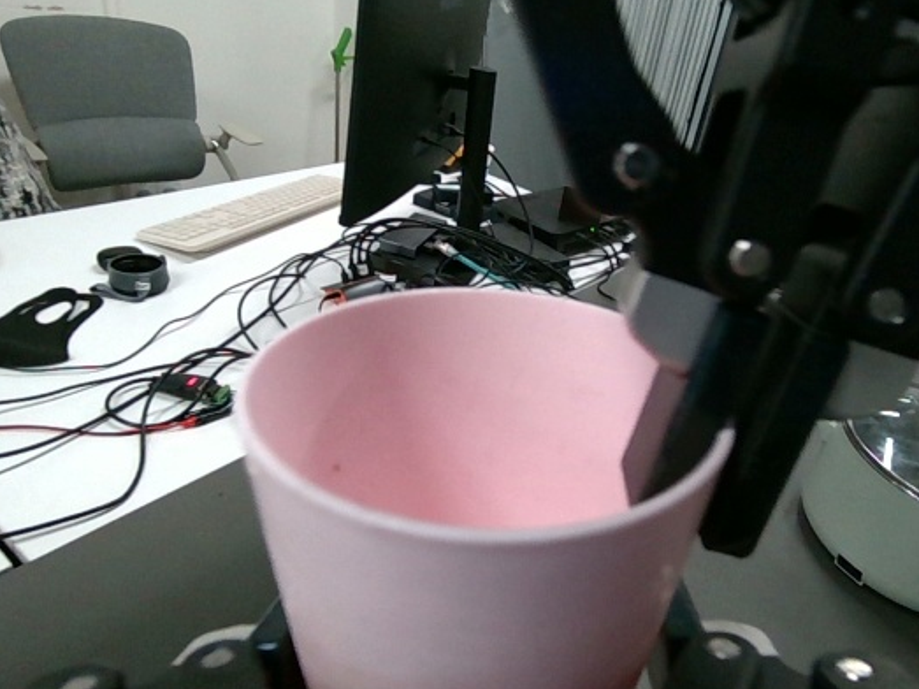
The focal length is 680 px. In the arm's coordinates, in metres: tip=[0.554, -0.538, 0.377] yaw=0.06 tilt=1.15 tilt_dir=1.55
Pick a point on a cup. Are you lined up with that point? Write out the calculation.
Cup: at (463, 503)
Going straight down, the gripper lands at: (495, 609)
Offset right in the picture ≈ -0.011 m
Offset up in the picture ≈ 0.004 m
Picture right, in the arm's axes = (cos(yaw), sin(yaw)) = (cos(0.06), sin(0.06)) = (0.998, 0.060)
Picture up, in the arm's axes = (-sin(yaw), cos(yaw)) = (-0.060, 0.998)
Move = offset right × picture right + offset up × picture up = -0.011 × (0.998, 0.060) + 0.004 × (-0.060, 0.998) = (-0.011, 0.003) m
New position = tip + move = (0.554, -0.538) + (-0.011, 0.003) = (0.543, -0.535) m
Length of the move = √((-0.011)² + 0.003²) = 0.011 m
Lined up (within 0.02 m)? 0.011 < 0.02, so yes
